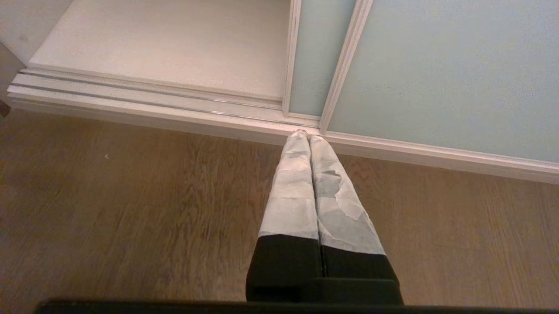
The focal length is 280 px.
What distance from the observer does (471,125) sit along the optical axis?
2.074 ft

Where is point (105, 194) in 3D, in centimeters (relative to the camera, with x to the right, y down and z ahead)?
(-43.6, 9.3, 70.1)

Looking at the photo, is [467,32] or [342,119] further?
[342,119]

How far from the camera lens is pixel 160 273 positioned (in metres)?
0.630

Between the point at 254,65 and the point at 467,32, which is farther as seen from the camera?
the point at 254,65

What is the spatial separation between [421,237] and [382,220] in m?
0.104

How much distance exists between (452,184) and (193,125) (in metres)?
0.732

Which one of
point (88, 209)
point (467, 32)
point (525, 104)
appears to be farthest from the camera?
point (88, 209)

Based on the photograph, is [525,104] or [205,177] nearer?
[525,104]

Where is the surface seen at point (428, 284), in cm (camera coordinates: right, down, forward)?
(35.3, 30.2, 65.9)

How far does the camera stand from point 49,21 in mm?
815

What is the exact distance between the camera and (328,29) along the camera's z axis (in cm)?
49.9

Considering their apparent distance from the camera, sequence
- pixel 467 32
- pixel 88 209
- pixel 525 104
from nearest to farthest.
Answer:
pixel 467 32 < pixel 525 104 < pixel 88 209

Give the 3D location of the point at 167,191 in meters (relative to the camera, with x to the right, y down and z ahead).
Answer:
(-0.286, 0.085, 0.714)

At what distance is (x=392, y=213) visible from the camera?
0.727 metres

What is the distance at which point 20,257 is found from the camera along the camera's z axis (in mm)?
628

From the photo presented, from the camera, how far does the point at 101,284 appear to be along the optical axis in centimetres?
61.4

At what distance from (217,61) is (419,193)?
673mm

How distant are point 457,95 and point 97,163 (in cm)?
86.5

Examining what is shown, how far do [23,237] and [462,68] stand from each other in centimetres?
99.2

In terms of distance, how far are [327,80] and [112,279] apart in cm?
64.8

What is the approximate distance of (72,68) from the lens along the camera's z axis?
0.771 m

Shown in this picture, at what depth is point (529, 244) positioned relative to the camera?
72.1 centimetres
